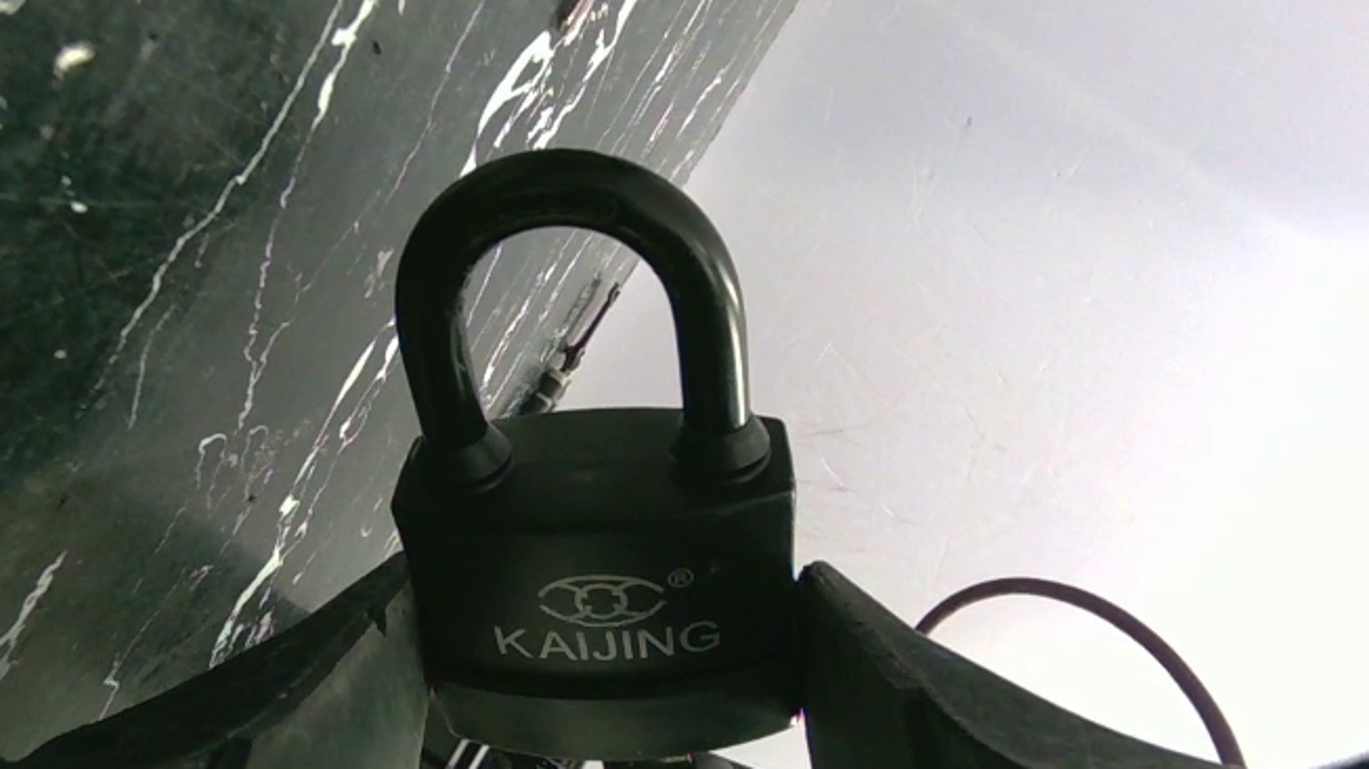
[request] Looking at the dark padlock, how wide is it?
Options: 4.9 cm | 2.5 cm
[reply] 4.9 cm
